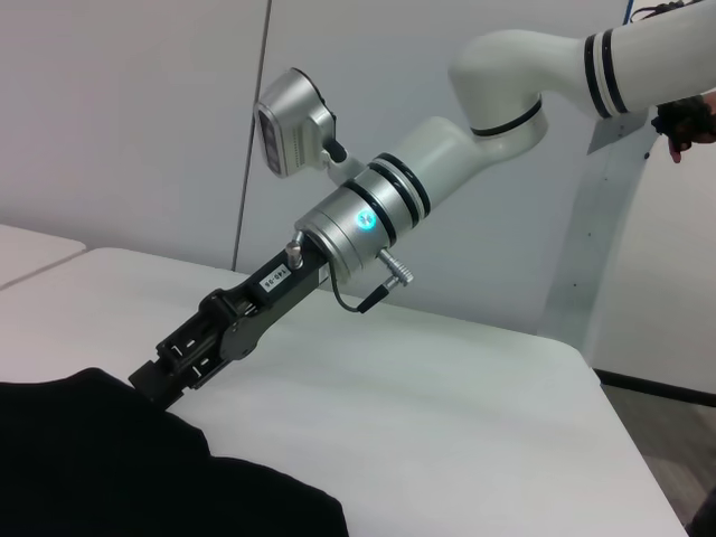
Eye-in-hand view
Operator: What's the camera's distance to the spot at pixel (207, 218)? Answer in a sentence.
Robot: The spot at pixel (207, 218) has a depth from the camera of 80.0 cm.
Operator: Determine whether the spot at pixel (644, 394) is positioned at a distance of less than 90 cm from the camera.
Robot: No
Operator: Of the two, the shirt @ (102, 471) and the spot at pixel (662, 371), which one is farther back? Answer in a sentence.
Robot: Between the shirt @ (102, 471) and the spot at pixel (662, 371), the one lying at greater depth is the spot at pixel (662, 371).
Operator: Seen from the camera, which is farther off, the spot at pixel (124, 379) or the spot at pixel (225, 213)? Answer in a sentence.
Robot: Out of the spot at pixel (124, 379) and the spot at pixel (225, 213), the one further from the camera is the spot at pixel (225, 213).
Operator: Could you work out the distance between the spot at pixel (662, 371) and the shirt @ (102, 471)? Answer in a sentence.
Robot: The actual distance between the spot at pixel (662, 371) and the shirt @ (102, 471) is close to 209.9 cm.
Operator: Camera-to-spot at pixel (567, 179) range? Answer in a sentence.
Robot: The z-distance from the camera to the spot at pixel (567, 179) is 74.8 cm.
